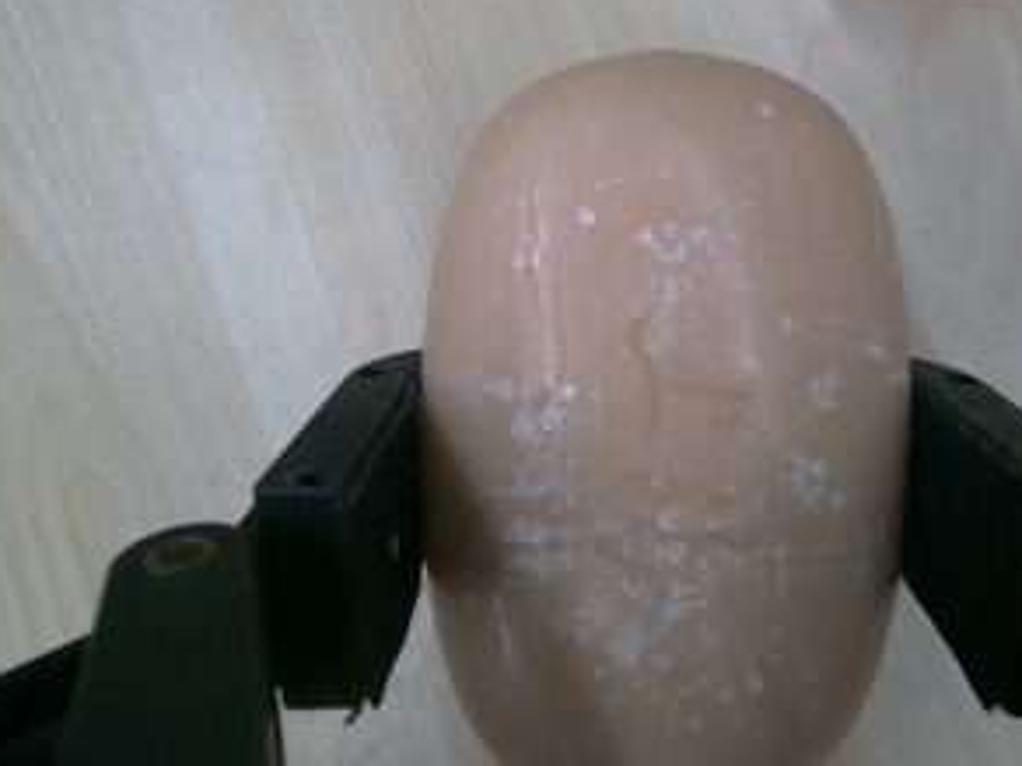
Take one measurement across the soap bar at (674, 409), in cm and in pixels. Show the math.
Physical span ≈ 4.9 cm
Endpoints: (425, 409), (908, 409)
Span in pixels = 908 − 425 = 483 px
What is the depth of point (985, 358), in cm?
13.5
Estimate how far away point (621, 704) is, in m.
0.069
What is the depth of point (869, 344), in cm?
7.3
